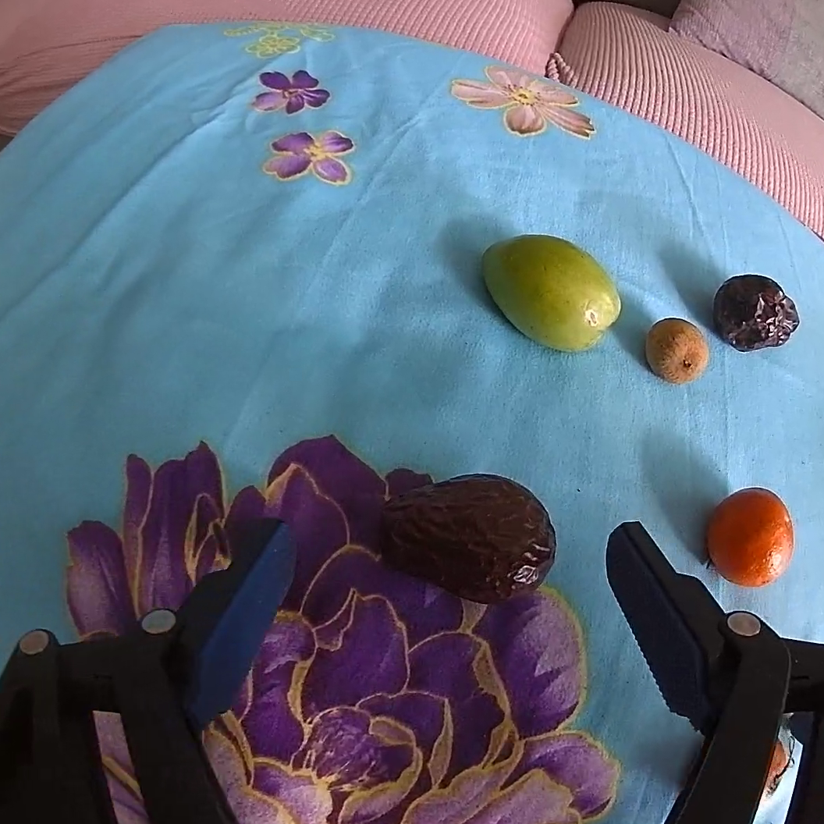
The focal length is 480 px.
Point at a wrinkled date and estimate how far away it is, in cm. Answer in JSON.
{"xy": [468, 538], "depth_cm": 10.9}
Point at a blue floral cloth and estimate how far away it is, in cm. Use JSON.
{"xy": [204, 311], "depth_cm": 14.4}
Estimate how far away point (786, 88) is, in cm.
45.8
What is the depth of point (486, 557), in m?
0.109
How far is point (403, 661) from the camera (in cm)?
11.3
